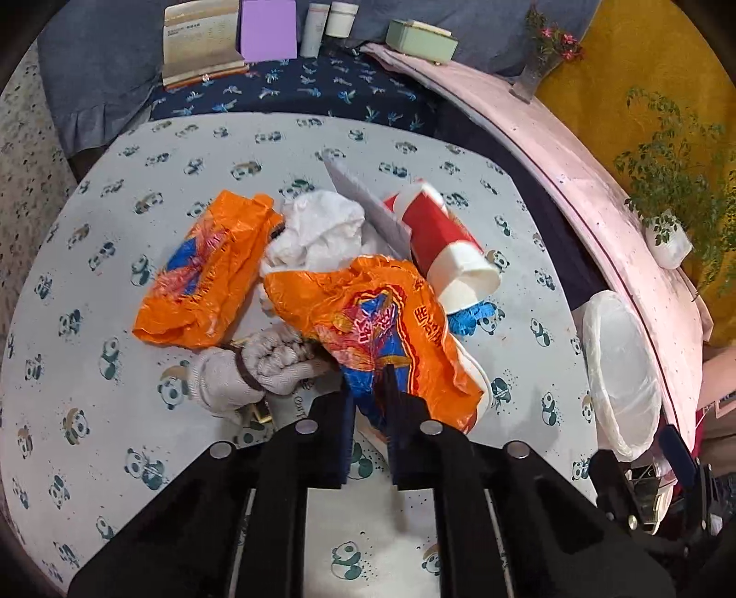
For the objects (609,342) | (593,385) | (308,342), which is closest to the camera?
(308,342)

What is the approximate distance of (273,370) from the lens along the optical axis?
0.14 m

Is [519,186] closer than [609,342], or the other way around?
[609,342]

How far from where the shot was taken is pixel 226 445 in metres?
0.07

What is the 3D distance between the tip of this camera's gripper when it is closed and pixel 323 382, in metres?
0.06

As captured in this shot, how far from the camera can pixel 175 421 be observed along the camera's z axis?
145 mm

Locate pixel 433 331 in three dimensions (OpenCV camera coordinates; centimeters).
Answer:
(3.1, 1.6, 13.4)

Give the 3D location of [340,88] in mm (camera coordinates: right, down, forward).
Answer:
(-65, -471, 505)

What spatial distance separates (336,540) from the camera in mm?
134

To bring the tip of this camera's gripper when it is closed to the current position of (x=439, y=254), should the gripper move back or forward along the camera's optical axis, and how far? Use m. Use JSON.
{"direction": "forward", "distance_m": 0.022}

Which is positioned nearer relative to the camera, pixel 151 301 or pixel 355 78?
pixel 151 301

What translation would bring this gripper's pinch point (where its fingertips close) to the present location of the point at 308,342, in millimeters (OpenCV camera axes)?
(-32, -12, 15)

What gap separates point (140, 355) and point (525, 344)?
333 millimetres

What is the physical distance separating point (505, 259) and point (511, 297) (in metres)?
0.05

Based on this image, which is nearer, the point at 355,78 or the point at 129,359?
the point at 129,359

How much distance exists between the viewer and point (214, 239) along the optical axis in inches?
7.85

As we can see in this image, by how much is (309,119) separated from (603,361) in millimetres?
549

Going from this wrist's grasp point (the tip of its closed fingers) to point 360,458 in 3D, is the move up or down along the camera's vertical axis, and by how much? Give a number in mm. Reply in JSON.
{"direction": "down", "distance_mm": 72}

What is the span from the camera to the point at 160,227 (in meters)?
0.21

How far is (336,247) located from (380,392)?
12.1cm

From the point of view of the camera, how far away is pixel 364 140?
34.0 centimetres

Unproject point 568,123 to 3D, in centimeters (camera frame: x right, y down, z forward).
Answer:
(81.8, -71.9, 77.5)

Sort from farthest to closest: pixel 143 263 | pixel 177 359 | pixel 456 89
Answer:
1. pixel 456 89
2. pixel 143 263
3. pixel 177 359

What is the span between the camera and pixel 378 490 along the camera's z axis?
15.9 cm

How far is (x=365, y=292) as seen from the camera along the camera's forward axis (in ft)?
0.39

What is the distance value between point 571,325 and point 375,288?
288 mm

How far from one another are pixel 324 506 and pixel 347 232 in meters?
0.19
